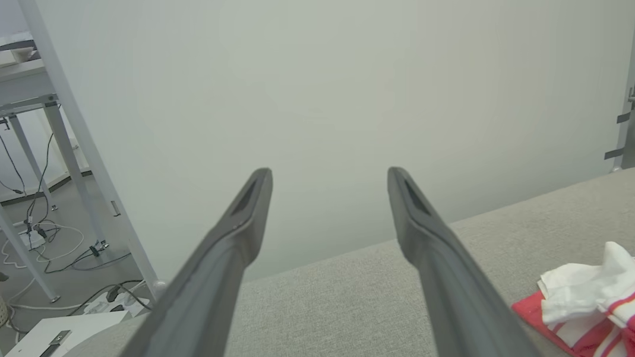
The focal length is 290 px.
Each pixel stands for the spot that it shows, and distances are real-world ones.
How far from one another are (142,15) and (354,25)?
36.8 centimetres

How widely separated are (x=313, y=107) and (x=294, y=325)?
37.9 cm

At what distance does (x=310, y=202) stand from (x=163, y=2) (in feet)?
1.516

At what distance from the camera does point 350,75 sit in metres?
0.547

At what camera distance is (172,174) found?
0.577m

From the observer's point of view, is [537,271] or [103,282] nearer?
[537,271]

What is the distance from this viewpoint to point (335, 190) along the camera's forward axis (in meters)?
0.641

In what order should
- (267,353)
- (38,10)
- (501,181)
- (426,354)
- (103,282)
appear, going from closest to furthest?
(426,354) < (267,353) < (38,10) < (501,181) < (103,282)

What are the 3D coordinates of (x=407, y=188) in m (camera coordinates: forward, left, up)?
(0.092, -0.029, -0.003)

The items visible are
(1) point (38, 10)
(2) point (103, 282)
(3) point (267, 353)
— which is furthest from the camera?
(2) point (103, 282)

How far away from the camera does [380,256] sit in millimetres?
430

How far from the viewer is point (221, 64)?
0.508 metres

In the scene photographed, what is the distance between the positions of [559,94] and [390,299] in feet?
2.073

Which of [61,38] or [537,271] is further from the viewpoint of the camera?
[61,38]

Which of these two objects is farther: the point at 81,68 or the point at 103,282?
the point at 103,282

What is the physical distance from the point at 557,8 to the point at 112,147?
3.038 ft

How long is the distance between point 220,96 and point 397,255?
0.410 metres

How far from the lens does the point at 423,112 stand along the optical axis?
597mm

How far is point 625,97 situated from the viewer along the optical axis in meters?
0.659

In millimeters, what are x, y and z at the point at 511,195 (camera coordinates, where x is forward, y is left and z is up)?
(713, -480, -41)

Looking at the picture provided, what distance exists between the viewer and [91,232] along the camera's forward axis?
1553 mm

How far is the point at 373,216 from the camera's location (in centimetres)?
68.0

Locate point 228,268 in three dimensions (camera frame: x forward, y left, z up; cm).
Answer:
(7.5, 2.3, -2.3)
